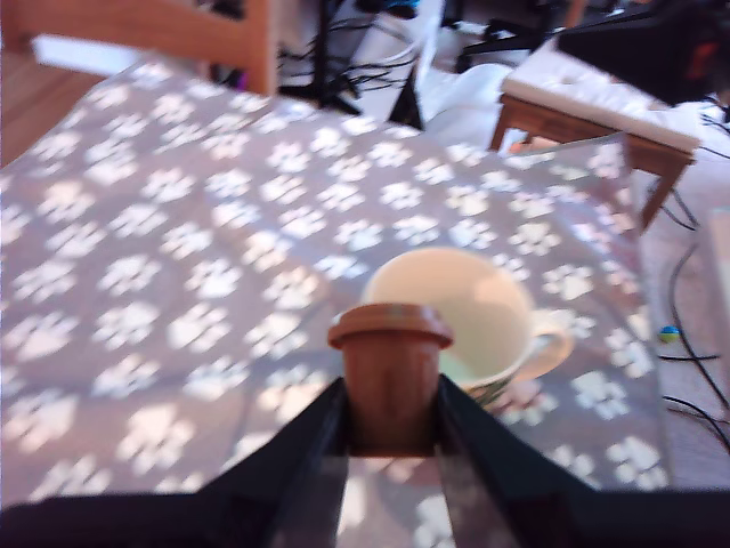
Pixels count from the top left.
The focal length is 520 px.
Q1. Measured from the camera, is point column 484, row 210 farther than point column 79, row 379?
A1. yes

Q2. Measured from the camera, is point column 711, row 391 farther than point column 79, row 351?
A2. yes

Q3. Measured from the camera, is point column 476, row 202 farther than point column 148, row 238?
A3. yes

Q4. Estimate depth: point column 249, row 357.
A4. Close to 30.7 centimetres.

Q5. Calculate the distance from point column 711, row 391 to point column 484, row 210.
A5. Estimated: 115.0 centimetres.

